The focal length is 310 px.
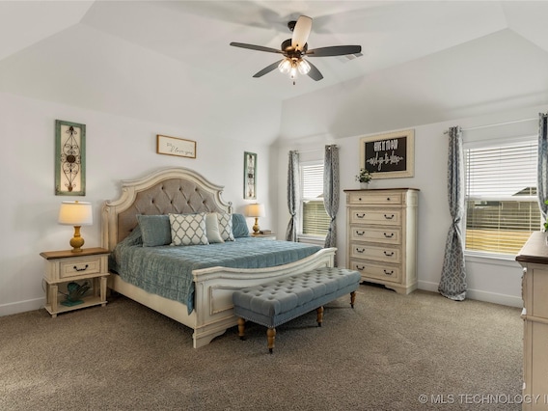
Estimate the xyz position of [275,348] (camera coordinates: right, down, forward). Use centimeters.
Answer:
(2, 123, 265)

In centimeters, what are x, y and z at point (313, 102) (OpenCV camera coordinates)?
(67, -174, 518)

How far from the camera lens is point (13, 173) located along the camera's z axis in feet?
11.6

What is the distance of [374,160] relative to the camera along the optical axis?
16.5 feet

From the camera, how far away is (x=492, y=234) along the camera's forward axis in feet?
13.1

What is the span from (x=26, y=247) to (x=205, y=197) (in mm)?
2327

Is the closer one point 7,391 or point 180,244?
point 7,391

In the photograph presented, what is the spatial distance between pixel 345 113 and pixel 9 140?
14.5 feet

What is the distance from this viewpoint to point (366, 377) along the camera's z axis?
2.20 m

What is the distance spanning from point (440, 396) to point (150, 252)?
9.56 ft

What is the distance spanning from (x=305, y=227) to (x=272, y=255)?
117 inches

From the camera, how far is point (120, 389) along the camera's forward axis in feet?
6.91

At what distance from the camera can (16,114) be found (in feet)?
11.6

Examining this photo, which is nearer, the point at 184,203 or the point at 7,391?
the point at 7,391

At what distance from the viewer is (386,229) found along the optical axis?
4384 millimetres

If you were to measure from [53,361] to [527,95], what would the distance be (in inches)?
215

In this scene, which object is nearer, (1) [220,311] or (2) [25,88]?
(1) [220,311]

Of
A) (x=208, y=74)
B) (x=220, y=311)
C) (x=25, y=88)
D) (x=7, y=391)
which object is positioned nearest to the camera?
(x=7, y=391)

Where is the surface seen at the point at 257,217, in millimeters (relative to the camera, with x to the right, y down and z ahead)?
(-297, 218, 5600)

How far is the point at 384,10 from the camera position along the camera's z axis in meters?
2.77

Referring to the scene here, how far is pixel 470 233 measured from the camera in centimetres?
418

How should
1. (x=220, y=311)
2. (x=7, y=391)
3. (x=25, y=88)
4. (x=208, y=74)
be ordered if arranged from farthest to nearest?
(x=208, y=74) → (x=25, y=88) → (x=220, y=311) → (x=7, y=391)

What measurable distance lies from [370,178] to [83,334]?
424cm
